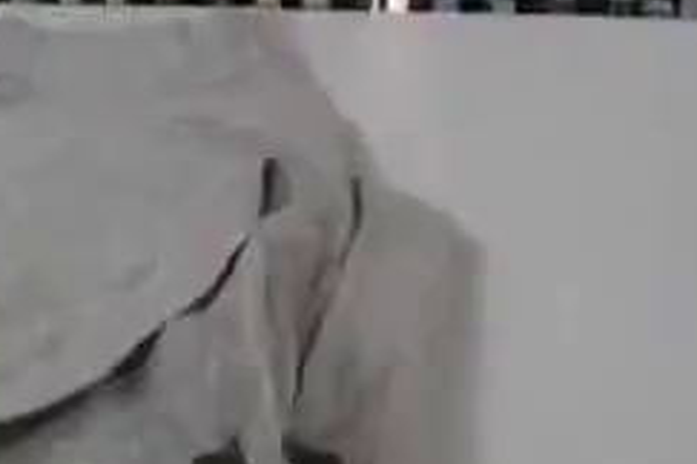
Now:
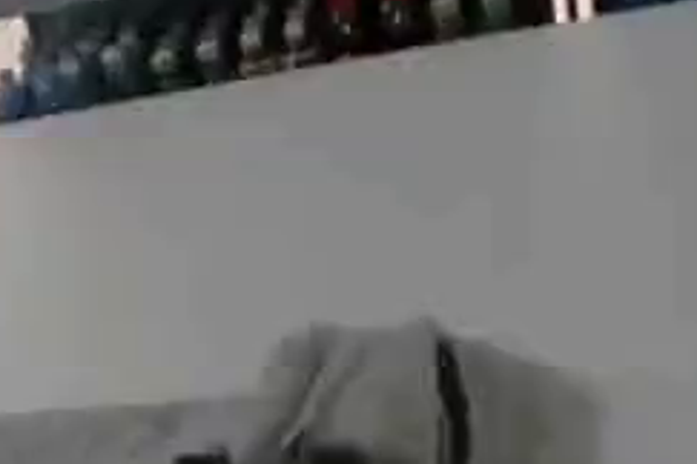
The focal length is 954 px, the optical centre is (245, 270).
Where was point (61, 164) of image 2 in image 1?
out of view
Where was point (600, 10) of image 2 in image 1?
hidden
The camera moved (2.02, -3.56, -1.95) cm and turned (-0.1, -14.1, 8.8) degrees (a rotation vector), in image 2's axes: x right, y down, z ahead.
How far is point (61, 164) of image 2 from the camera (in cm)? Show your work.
In image 1: out of view, so can't triangulate
Estimated depth ≈ 61.0 cm
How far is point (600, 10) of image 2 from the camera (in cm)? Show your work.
In image 1: hidden, so can't triangulate
Estimated depth ≈ 119.0 cm
